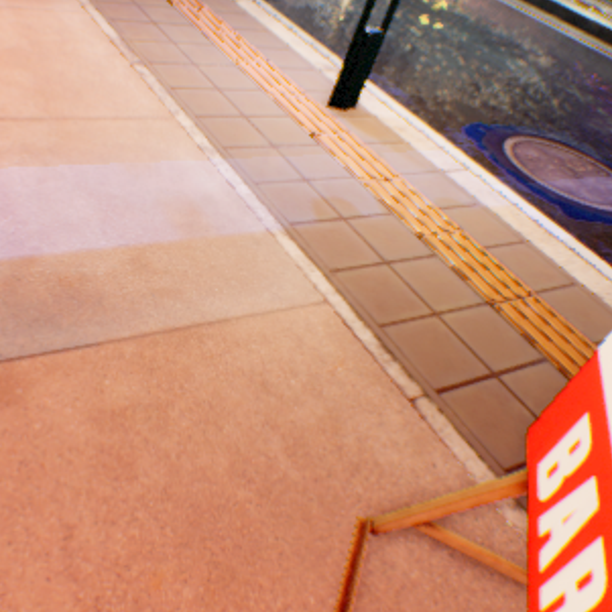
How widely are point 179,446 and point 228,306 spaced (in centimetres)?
69

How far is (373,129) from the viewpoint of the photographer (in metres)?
4.25

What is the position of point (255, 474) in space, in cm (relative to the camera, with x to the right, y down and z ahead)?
(-16, 49, 197)

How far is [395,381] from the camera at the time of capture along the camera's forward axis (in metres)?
2.50

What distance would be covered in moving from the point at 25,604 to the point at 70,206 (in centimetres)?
162

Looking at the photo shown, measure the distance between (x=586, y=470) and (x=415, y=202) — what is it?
7.93 ft

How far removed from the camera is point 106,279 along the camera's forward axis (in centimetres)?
235

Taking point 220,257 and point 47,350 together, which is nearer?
point 47,350

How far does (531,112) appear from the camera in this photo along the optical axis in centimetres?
625

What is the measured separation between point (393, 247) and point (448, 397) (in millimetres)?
927

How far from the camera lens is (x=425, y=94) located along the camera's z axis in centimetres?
576

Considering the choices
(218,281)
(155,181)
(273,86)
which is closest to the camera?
(218,281)

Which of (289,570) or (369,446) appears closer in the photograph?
(289,570)

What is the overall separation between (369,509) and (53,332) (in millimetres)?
1137

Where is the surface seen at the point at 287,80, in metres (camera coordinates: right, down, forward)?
(-0.15, -1.57, 4.41)

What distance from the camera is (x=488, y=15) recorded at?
9.09 meters

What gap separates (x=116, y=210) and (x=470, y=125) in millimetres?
3687

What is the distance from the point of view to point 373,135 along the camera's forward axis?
417 centimetres

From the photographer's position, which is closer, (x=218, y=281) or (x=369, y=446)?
(x=369, y=446)

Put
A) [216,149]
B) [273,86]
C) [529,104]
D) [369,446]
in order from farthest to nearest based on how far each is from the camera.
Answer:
[529,104] > [273,86] > [216,149] > [369,446]

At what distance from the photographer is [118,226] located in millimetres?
2614

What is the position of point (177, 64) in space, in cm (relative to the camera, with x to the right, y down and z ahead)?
(-85, -159, 407)

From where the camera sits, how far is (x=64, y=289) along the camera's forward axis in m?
2.24
